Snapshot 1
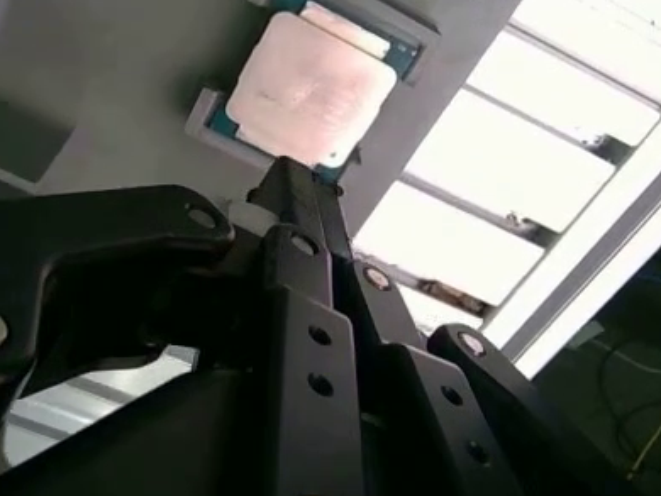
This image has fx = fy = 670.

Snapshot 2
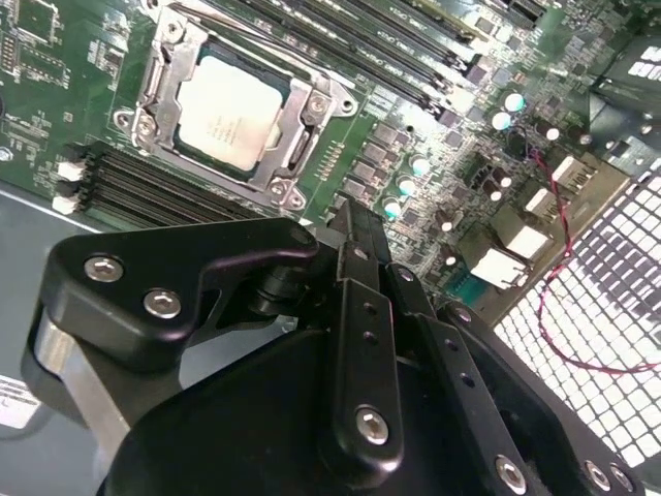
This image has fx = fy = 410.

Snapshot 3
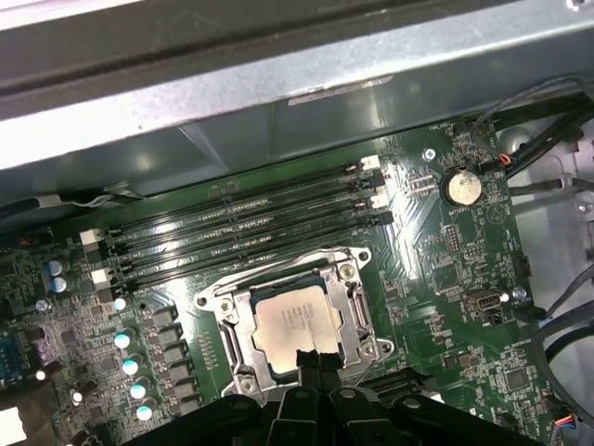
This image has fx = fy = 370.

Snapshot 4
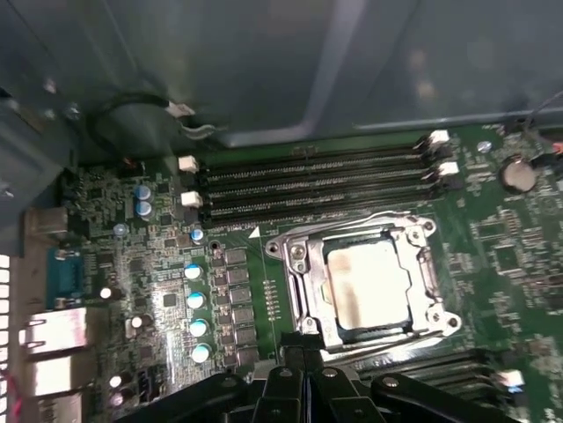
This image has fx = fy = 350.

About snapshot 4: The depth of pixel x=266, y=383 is 10.8 cm.
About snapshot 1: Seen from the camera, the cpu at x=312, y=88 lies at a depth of 20.6 cm.
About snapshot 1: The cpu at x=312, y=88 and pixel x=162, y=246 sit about 11.9 cm from each other.
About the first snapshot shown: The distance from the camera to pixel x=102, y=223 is 9.5 cm.
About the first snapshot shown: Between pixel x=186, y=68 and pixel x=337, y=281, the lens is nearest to pixel x=337, y=281.
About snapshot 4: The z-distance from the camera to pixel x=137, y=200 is 19.7 cm.
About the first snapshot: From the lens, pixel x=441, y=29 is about 21.2 cm away.
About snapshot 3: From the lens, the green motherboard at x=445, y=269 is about 21.9 cm away.
